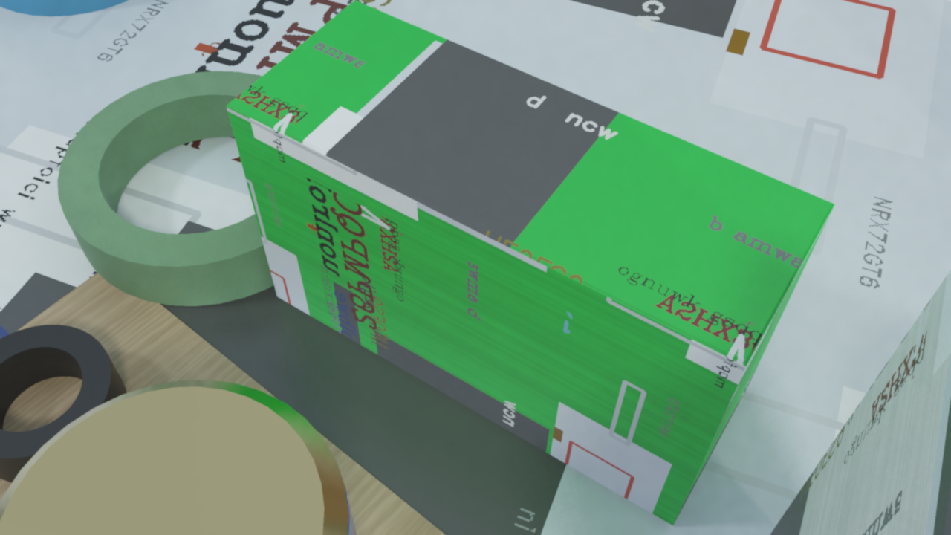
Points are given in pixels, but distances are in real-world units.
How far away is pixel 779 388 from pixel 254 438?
21.3cm

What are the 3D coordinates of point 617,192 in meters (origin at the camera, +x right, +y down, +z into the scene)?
(0.039, -0.020, 0.251)

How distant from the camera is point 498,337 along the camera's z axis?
274 mm

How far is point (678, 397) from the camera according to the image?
0.794 feet

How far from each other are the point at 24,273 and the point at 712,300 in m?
0.265

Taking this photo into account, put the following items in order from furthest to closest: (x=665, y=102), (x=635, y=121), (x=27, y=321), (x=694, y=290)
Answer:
(x=665, y=102) → (x=27, y=321) → (x=635, y=121) → (x=694, y=290)

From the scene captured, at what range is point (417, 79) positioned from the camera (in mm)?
279

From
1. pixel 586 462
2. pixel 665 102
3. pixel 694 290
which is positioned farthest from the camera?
pixel 665 102

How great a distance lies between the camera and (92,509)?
16.5cm

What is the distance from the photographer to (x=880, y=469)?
16.3 cm

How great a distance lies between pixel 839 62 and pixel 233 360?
12.27 inches

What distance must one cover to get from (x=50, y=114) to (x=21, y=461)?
0.184 m

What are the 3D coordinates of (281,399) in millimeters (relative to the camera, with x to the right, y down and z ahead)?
(-68, 46, 320)

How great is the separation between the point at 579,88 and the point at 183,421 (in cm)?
29.1

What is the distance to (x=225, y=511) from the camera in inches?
6.51

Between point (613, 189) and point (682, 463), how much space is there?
0.082 m

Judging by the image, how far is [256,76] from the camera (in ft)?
1.271

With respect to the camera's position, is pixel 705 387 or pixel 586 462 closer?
pixel 705 387

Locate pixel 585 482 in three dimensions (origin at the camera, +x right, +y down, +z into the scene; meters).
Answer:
(0.036, 0.071, 0.302)

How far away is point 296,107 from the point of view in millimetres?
270

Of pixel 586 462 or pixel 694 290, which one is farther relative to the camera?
pixel 586 462

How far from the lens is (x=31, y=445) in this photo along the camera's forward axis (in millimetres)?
286
